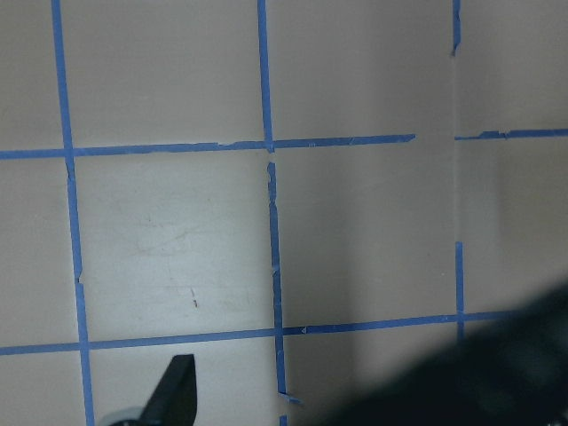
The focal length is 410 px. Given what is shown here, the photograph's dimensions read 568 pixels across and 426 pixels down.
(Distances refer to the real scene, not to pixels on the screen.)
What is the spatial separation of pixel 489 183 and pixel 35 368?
2.043 ft

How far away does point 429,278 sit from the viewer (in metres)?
0.541

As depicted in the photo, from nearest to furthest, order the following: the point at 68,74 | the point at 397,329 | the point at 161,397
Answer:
the point at 161,397 → the point at 68,74 → the point at 397,329

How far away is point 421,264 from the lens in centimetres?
53.9

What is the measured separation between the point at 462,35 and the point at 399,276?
318mm

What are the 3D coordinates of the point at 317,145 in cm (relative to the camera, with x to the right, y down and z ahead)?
(3.9, -8.7, 51.6)

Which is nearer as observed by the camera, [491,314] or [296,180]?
[296,180]

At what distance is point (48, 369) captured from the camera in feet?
1.672

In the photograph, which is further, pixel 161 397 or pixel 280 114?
pixel 280 114

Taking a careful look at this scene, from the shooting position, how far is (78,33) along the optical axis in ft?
1.583

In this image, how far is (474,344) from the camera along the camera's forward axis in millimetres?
553

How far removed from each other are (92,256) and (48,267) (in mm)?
55

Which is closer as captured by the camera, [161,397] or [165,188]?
[161,397]

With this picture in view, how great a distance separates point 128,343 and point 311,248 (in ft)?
0.848

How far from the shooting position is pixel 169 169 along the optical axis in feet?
1.651

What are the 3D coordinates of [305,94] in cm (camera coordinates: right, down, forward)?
(2.4, -14.9, 50.9)

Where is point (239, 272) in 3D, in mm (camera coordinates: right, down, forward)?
(-60, 74, 520)

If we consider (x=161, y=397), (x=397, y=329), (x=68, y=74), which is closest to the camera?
(x=161, y=397)

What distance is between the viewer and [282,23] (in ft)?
1.642

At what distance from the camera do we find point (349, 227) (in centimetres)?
52.7

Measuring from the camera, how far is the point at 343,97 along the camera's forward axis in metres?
0.514

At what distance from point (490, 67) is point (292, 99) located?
0.259 metres

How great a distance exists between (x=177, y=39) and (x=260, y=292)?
325 mm
